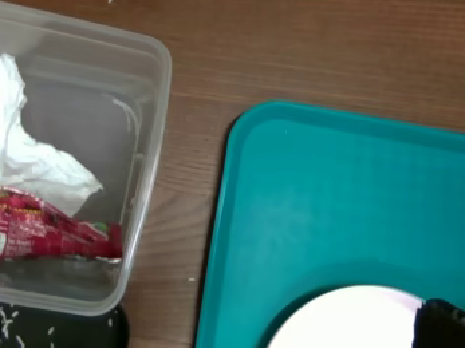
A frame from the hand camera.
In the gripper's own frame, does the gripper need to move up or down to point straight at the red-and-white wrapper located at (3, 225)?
down
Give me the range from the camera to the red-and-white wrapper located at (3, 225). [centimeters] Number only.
32.7
